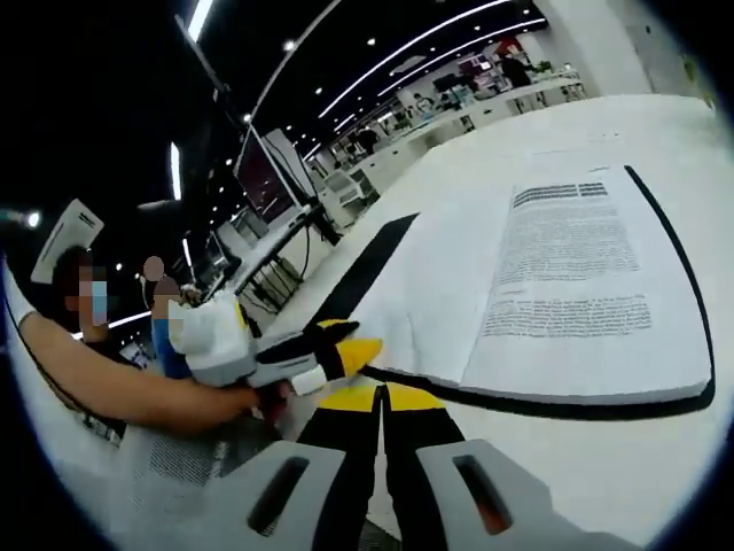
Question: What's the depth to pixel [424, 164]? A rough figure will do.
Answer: About 81cm.

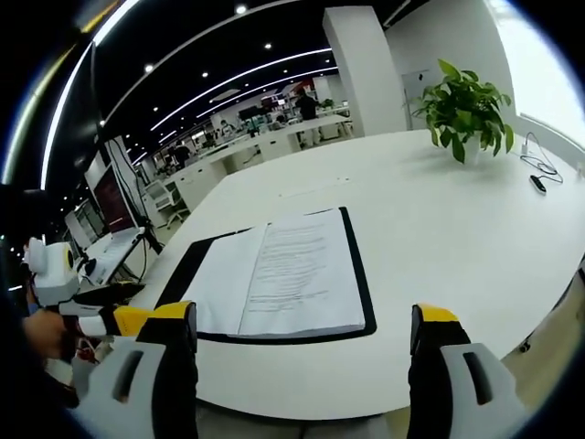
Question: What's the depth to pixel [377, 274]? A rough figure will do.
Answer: About 29cm.

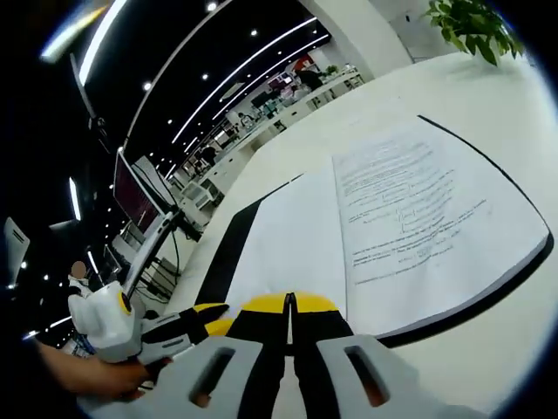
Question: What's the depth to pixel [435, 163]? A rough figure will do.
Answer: About 15cm.

